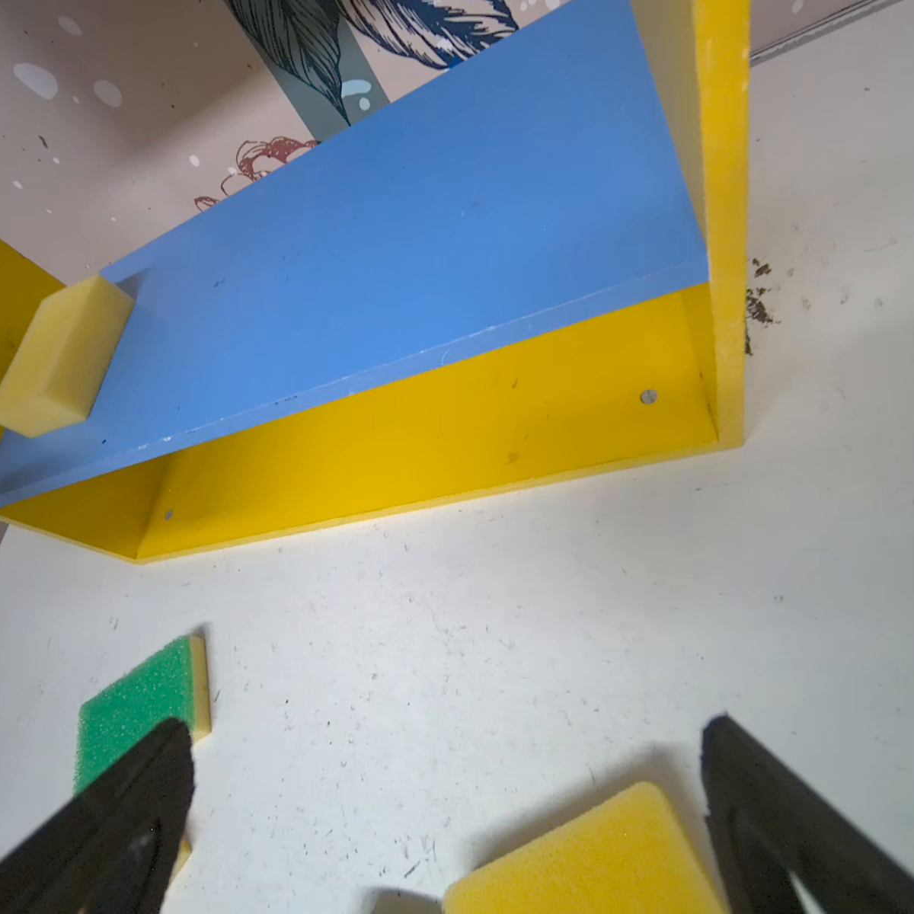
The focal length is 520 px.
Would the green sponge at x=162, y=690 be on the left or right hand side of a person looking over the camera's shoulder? Left.
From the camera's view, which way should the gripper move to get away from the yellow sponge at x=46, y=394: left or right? Right.
